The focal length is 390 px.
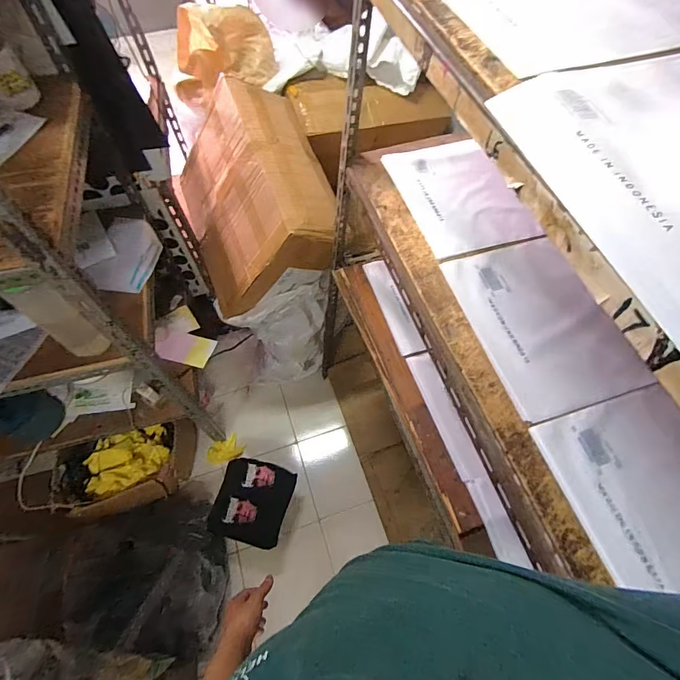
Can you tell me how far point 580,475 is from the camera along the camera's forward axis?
51.8cm

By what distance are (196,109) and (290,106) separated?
396 millimetres

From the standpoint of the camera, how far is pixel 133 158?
102.5 cm

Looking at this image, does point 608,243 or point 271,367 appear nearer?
point 608,243

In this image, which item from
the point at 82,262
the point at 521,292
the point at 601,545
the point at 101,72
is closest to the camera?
the point at 601,545

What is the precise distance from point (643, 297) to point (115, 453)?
154.5 centimetres

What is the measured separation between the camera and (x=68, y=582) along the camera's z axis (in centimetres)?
128.5

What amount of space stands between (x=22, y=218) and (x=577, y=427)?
0.835 meters

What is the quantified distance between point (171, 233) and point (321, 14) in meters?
1.052

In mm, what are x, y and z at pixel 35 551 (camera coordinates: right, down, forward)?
(-977, 678, 1252)

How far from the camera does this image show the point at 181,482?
1.496 m

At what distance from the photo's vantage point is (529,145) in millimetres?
359

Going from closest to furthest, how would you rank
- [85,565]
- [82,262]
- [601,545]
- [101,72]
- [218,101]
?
[601,545] < [101,72] < [82,262] < [218,101] < [85,565]

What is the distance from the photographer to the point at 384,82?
127.1cm

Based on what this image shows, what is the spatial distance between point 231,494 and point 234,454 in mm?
264

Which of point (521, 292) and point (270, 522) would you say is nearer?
point (521, 292)

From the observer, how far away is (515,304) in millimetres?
652

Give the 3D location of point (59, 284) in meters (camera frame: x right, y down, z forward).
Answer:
(-0.467, -0.093, 0.648)

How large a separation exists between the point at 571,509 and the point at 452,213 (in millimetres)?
530

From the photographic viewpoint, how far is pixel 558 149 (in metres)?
0.350

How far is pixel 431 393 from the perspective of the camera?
2.933 feet

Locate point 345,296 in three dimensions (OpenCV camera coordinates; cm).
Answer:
(1.5, -11.7, 104.1)

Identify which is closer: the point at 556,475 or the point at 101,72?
the point at 556,475
